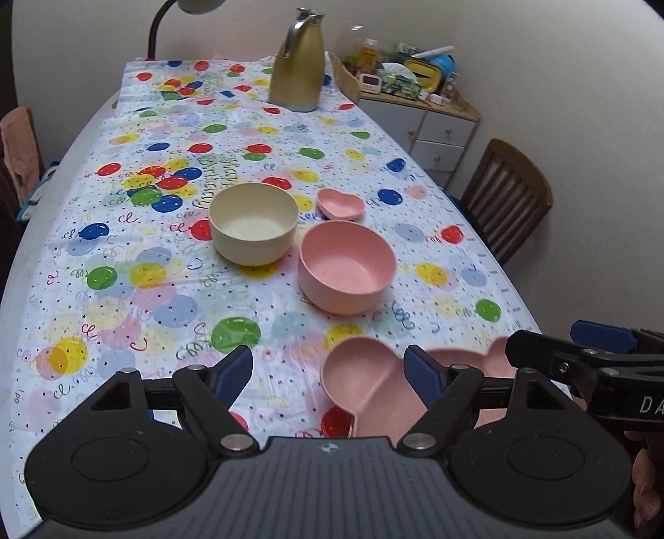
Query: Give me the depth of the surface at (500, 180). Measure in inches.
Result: 41.2
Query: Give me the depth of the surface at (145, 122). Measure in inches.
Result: 21.2
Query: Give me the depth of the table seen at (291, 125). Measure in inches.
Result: 25.3
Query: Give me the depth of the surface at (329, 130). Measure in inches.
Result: 25.7
